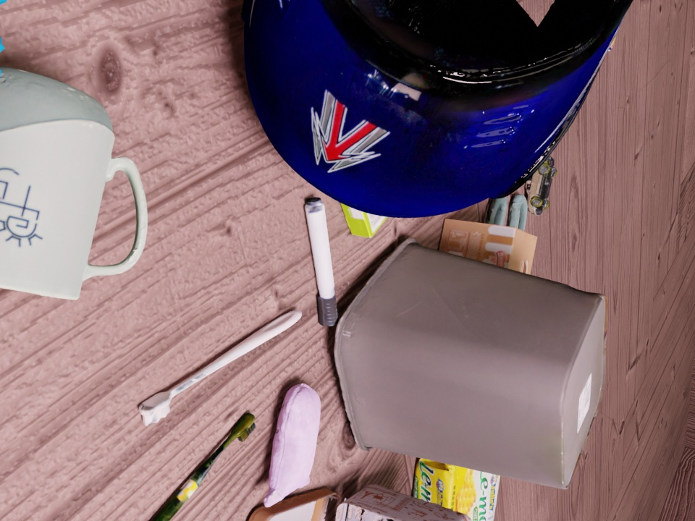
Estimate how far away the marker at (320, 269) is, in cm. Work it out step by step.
Opposite edges: (313, 197), (330, 326)
Actual size parallel to the image plane ≈ 12.3 cm
Size in pixels = sqrt((330 - 313)^2 + (326 - 197)^2) = 130 px
Focal length ≈ 660 px
Depth = focal length * actual size / size in pixels = 660 * 12.3 / 130 = 62.4 cm
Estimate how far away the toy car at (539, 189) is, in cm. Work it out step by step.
Opposite edges: (550, 156), (536, 215)
Actual size parallel to the image plane ≈ 9.2 cm
Size in pixels = sqrt((550 - 536)^2 + (215 - 156)^2) = 61 px
Depth = focal length * actual size / size in pixels = 660 * 9.2 / 61 = 99.5 cm
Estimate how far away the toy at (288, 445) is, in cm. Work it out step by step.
Opposite edges: (300, 383), (283, 499)
Actual size parallel to the image plane ≈ 11.0 cm
Size in pixels = sqrt((300 - 283)^2 + (499 - 383)^2) = 117 px
Depth = focal length * actual size / size in pixels = 660 * 11.0 / 117 = 62.1 cm
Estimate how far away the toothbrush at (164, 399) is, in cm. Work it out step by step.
Opposite edges: (141, 418), (300, 311)
Actual size parallel to the image plane ≈ 15.9 cm
Size in pixels = sqrt((300 - 141)^2 + (418 - 311)^2) = 192 px
Depth = focal length * actual size / size in pixels = 660 * 15.9 / 192 = 54.7 cm
